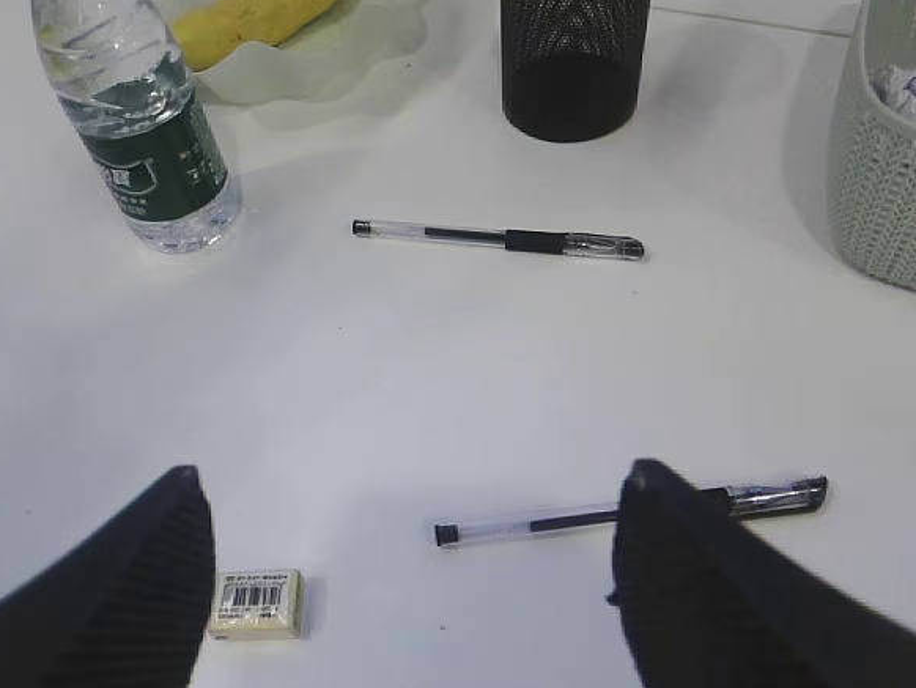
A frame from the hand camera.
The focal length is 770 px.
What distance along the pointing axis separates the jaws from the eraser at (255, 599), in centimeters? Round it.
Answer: Approximately 12 centimeters.
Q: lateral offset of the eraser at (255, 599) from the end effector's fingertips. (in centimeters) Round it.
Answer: 5 centimeters left.
